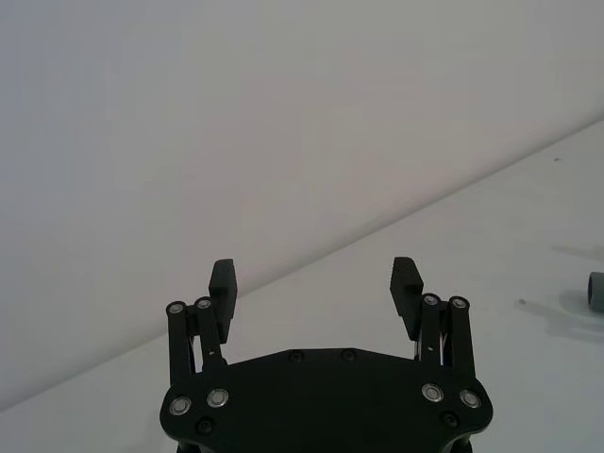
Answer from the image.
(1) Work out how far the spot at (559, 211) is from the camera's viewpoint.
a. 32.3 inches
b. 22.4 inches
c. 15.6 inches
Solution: c.
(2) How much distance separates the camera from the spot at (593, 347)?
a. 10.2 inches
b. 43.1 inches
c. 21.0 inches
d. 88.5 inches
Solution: a.
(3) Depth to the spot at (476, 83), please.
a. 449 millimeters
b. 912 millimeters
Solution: a.
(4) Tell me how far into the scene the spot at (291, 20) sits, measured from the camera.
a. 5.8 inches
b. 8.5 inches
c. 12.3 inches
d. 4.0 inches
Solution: c.
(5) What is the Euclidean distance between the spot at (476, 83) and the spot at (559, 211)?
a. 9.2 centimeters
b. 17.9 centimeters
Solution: b.
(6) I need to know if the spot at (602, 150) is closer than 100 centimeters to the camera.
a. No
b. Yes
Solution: b.
